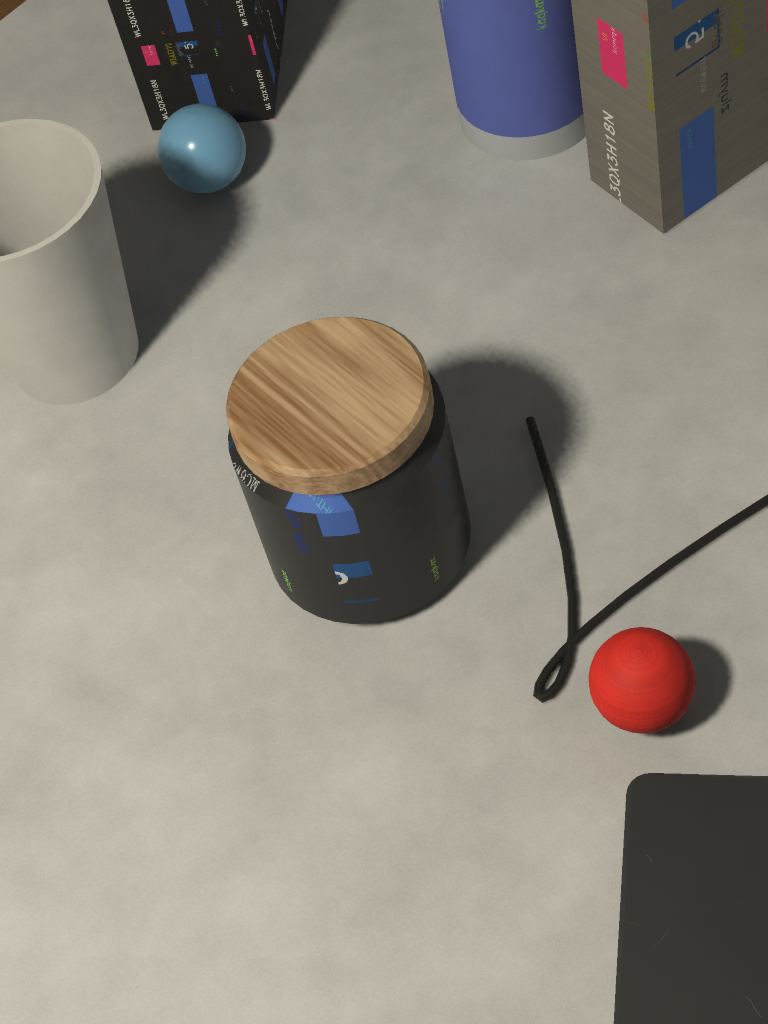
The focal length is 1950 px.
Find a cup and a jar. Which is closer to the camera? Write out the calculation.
Cup: pixel (63, 275), depth ~ 81.8 cm
Jar: pixel (349, 469), depth ~ 71.1 cm
Compare the depths: 71.1 < 81.8
Closer: jar
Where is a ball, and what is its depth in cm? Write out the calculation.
Pixel: (201, 148)
Edge pixels: (170, 117), (232, 179)
Span in pixels = sqrt((232 - 170)**2 + (179 - 117)**2) = 88 px
Actual span ~ 4.2 cm
Distance = focal length * actual span / span in pixels = 1950 * 4.2 / 88 = 93.1 cm
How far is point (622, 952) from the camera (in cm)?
67.8
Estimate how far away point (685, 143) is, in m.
0.859
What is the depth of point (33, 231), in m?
0.888
